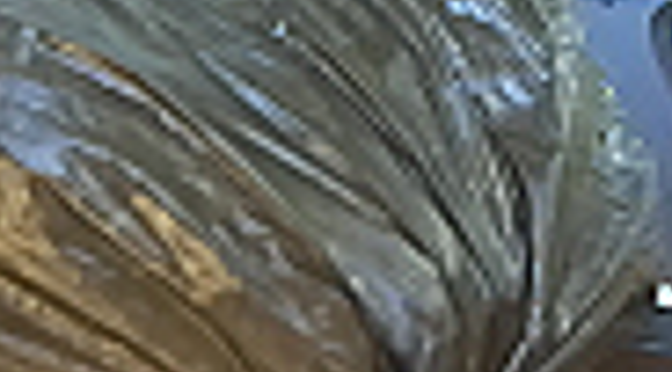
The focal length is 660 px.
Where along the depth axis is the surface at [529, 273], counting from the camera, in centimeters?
Roughly 13.6 centimeters
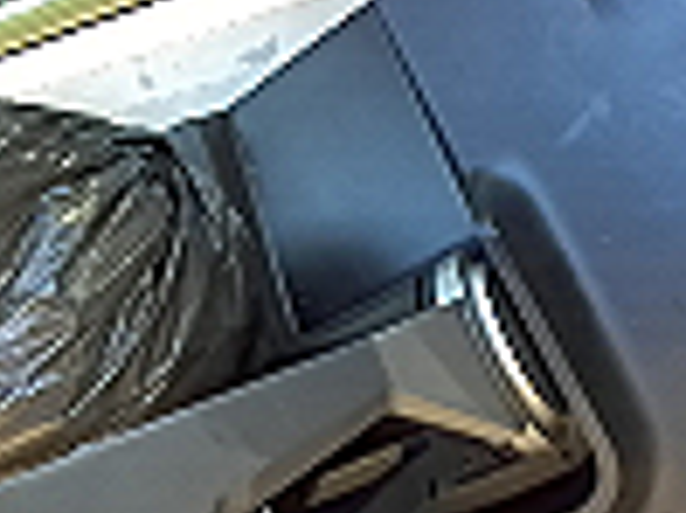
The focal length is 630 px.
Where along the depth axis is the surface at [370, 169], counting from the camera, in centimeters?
Roughly 50.9 centimeters
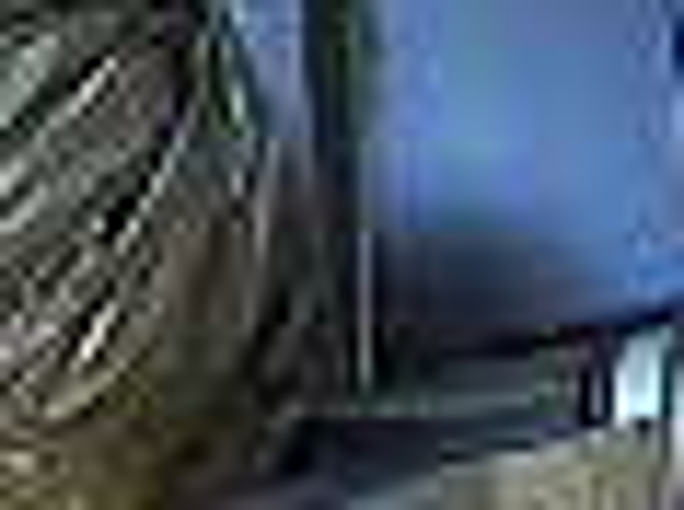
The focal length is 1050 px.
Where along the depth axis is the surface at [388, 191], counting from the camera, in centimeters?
Roughly 53.9 centimeters
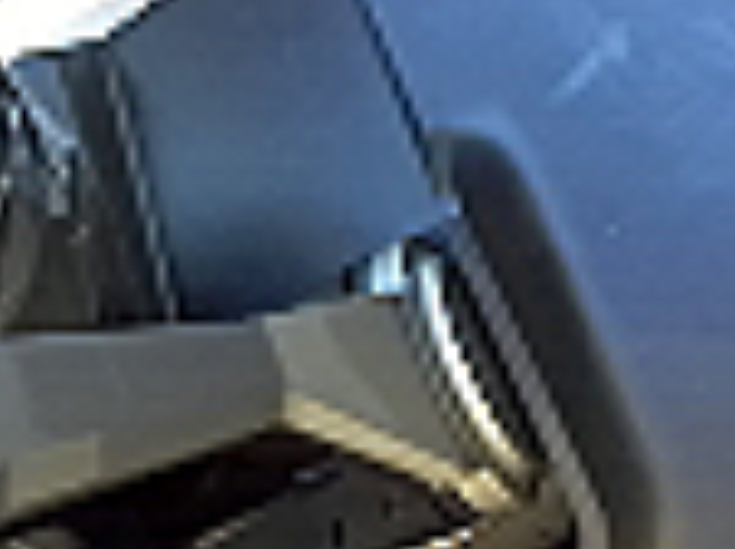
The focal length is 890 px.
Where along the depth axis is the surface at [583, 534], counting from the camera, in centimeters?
Roughly 36.1 centimeters
